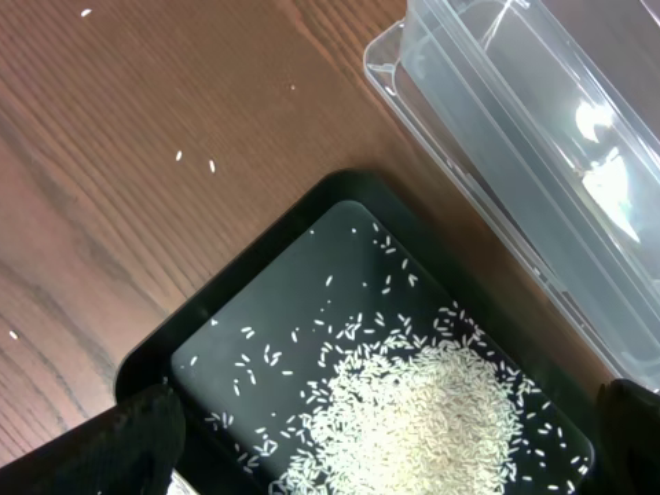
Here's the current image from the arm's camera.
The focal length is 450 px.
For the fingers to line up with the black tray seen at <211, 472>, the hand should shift 10.4 centimeters to the left.
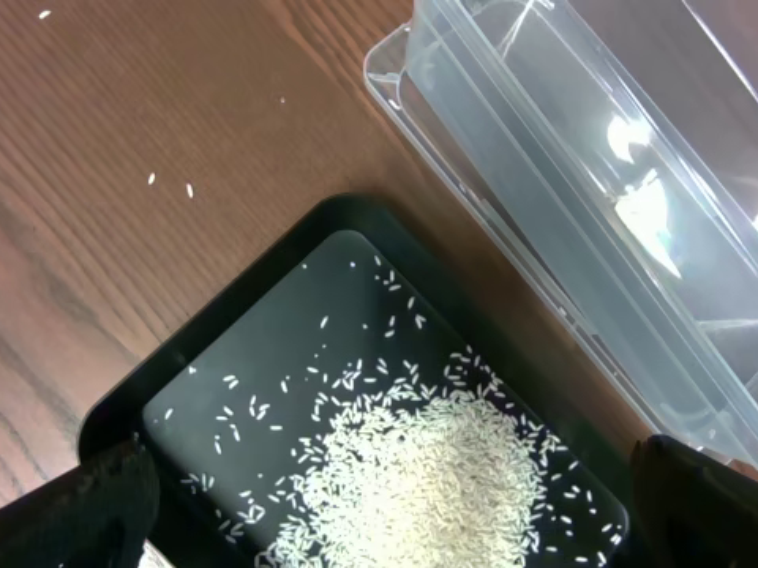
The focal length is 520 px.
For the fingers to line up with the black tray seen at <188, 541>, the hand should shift 10.4 centimeters to the left.
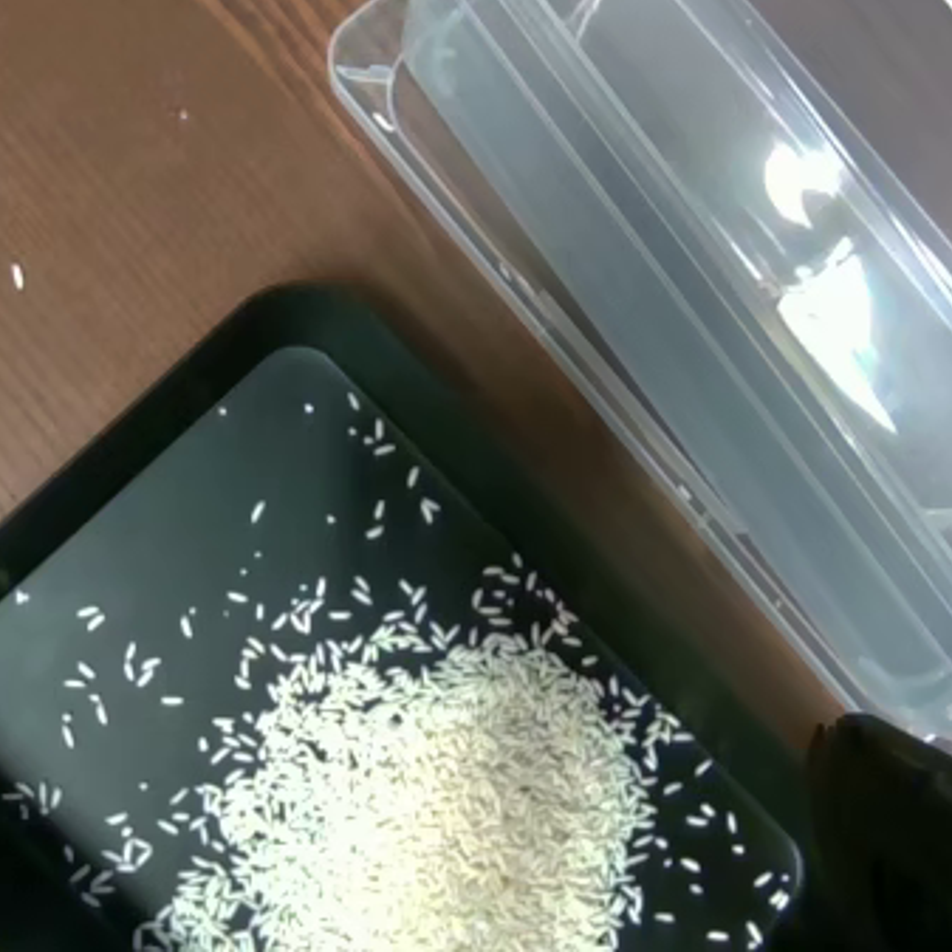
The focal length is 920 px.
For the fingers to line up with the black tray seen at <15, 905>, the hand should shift 10.4 centimeters to the left.
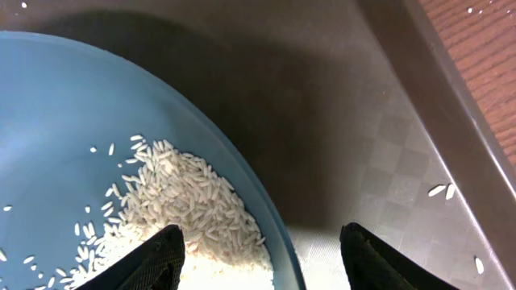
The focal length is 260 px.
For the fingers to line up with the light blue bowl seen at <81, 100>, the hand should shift 8.0 centimeters to the left.
